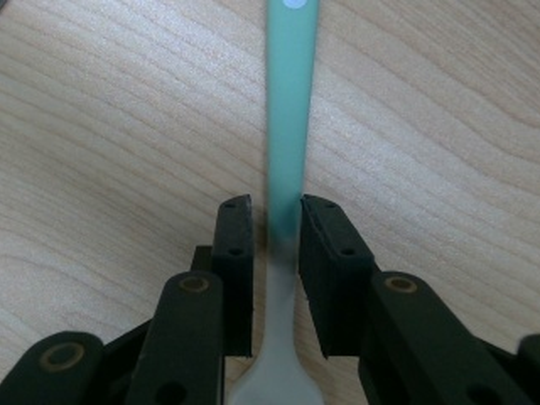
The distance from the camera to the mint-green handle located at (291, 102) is 87 mm.
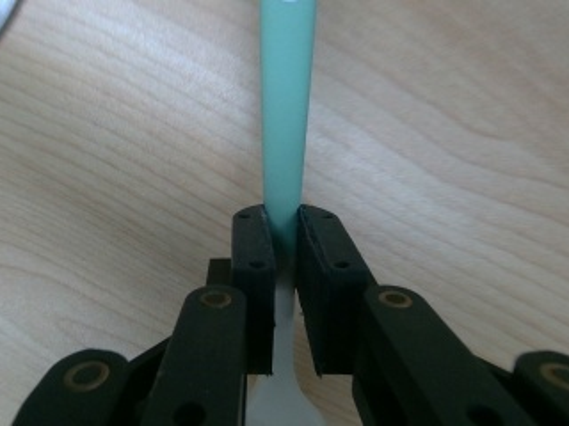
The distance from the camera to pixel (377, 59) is 129 mm.
